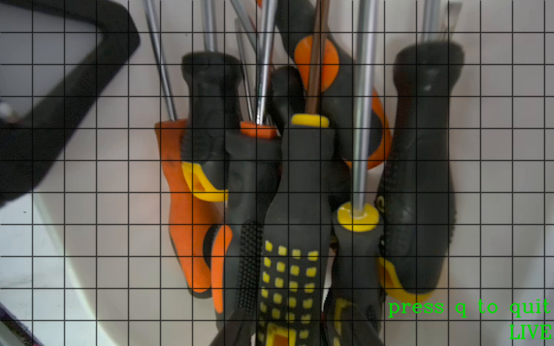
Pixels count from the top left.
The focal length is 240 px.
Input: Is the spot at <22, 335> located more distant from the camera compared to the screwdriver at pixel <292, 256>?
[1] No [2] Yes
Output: 2
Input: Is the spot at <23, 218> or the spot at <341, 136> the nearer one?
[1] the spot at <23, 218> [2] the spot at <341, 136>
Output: 2
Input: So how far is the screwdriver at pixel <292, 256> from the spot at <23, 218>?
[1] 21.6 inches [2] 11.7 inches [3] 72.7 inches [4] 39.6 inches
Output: 2
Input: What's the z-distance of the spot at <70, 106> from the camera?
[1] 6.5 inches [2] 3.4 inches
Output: 2
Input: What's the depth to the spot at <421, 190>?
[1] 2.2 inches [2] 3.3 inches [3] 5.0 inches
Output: 2
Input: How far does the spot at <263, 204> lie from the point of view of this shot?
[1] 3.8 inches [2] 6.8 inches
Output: 1
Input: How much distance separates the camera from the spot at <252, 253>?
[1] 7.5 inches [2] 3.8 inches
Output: 2
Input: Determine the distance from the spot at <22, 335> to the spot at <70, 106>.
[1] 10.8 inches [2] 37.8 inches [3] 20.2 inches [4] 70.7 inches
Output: 1
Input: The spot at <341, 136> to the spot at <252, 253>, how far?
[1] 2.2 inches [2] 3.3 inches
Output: 1
